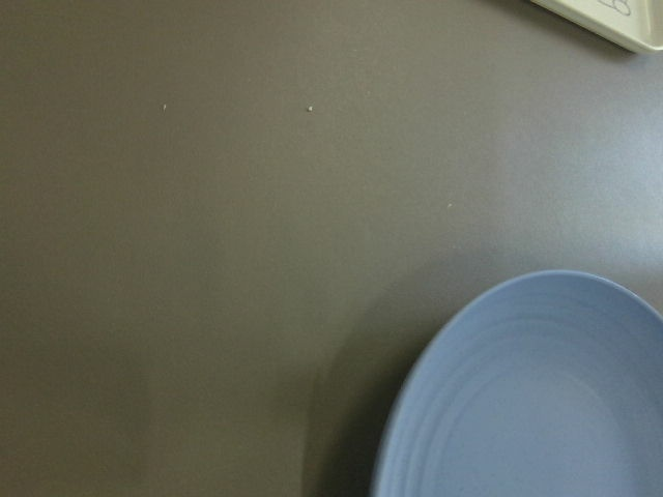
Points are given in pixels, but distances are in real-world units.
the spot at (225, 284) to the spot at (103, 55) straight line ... 10.6 cm
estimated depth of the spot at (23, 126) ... 17.9 cm
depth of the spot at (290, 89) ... 22.8 cm
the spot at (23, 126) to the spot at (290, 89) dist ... 11.1 cm
